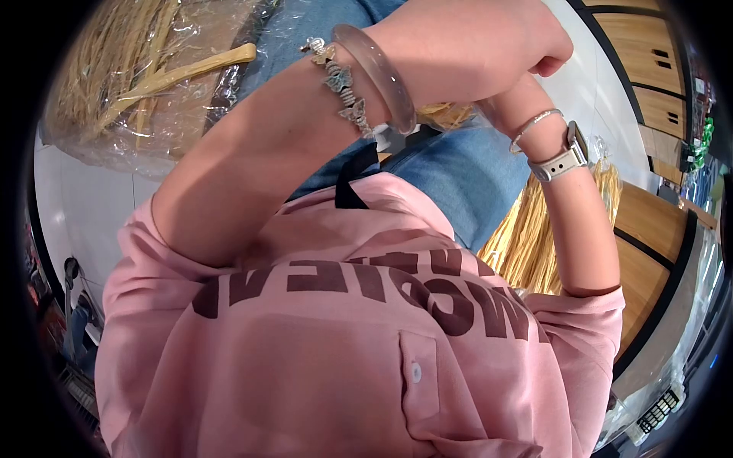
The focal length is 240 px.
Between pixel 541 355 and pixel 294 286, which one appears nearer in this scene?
pixel 294 286

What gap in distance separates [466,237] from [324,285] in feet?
1.00

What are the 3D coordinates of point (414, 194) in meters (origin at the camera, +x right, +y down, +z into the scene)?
(0.045, -0.046, 0.326)

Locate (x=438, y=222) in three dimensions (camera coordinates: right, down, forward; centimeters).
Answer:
(8.2, -0.7, 33.8)

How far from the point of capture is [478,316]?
0.443 feet

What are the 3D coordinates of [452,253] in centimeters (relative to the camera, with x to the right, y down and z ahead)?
(6.3, 2.3, 20.3)

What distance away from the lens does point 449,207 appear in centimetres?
35.7

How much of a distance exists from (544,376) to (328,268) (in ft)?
0.58

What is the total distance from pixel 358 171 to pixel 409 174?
0.11 meters

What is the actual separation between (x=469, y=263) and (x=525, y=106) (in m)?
0.14

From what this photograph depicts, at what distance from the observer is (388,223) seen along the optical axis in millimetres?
220

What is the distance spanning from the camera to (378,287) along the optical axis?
4.90 inches

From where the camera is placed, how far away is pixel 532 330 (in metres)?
0.14

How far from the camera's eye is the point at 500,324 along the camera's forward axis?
0.443 feet

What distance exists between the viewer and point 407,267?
189 millimetres

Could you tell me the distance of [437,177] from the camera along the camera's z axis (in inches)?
14.20

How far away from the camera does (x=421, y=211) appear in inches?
12.98

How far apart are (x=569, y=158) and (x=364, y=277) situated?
16.3 centimetres

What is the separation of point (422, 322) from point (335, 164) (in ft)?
0.71
